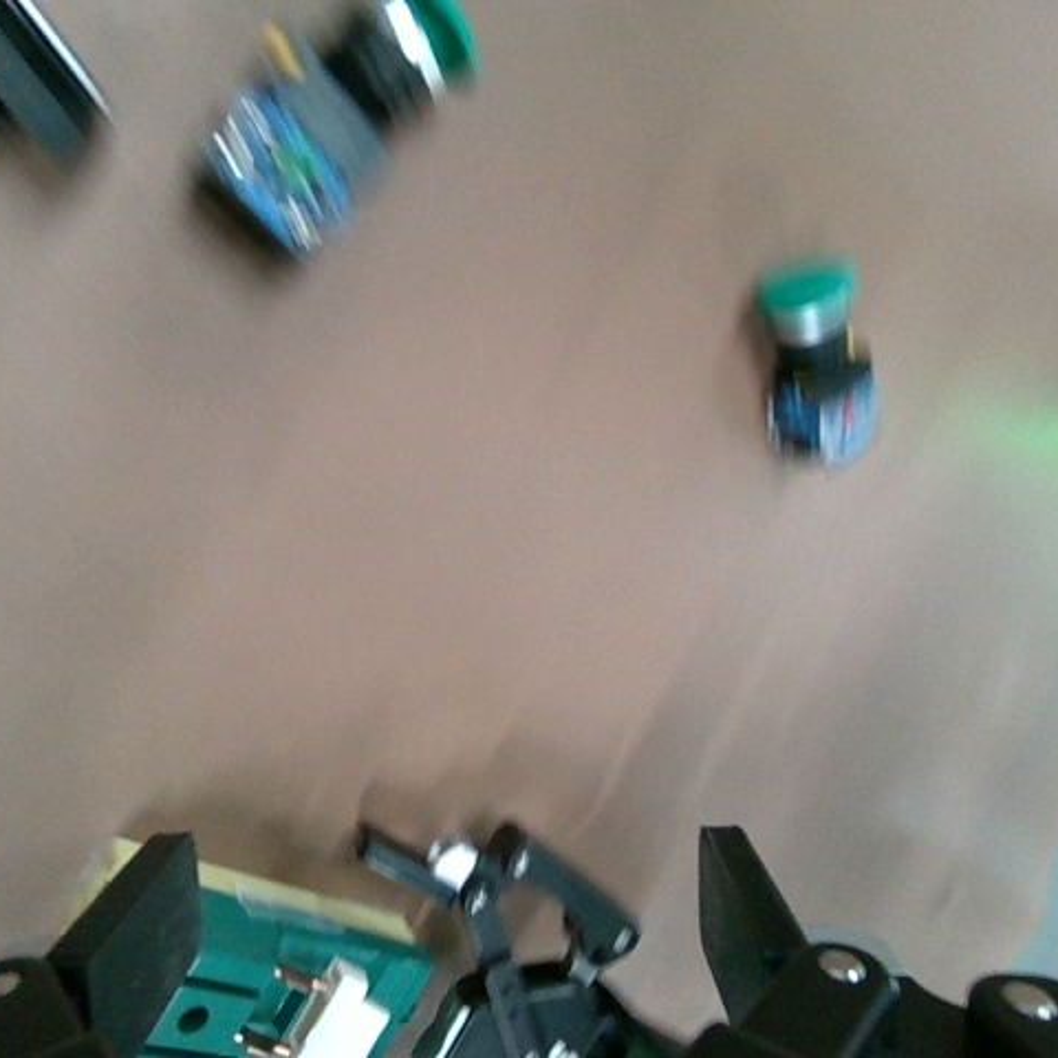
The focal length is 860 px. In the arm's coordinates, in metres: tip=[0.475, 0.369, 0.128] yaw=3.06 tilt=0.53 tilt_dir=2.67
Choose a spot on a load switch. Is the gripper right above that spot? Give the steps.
Load switch: at (270, 992)
Spot straight below the gripper: (274, 613)
Gap right in the image ≈ -0.022 m
Gap up in the image ≈ -0.107 m
Image right, in the arm's axes = (cos(yaw), sin(yaw)) = (cos(3.06), sin(3.06)) = (-0.997, 0.082)
Image up, in the arm's axes = (-sin(yaw), cos(yaw)) = (-0.082, -0.997)
Move = gap right × image right + gap up × image up = -0.022 × (-0.997, 0.082) + (-0.107) × (-0.082, -0.997) = (0.031, 0.105) m
New position = tip + move = (0.475, 0.369) + (0.031, 0.105) = (0.506, 0.474) m
Length of the move = √(0.031² + 0.105²) = 0.109 m
Lined up (within 0.02 m)? 0.109 ≥ 0.02, so no
